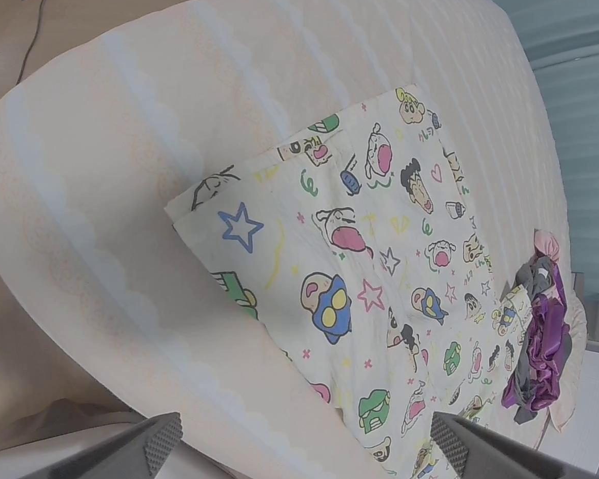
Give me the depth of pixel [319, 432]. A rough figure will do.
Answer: approx. 19 cm
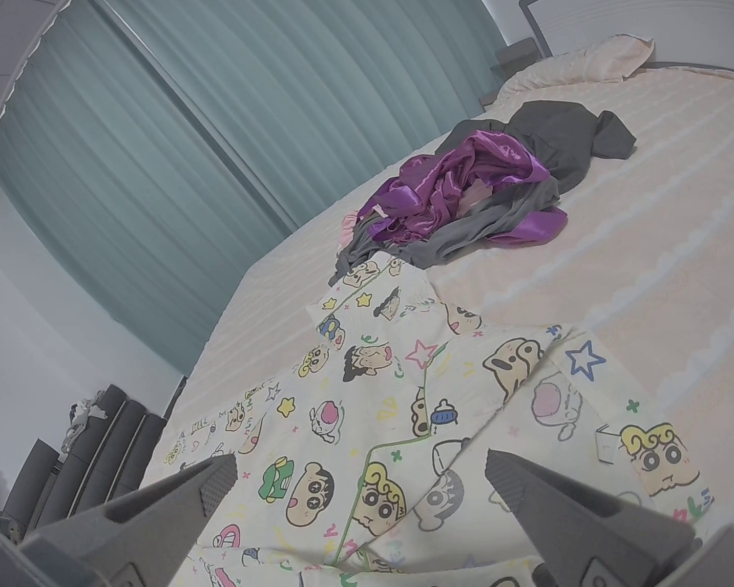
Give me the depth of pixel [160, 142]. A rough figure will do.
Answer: approx. 120 cm
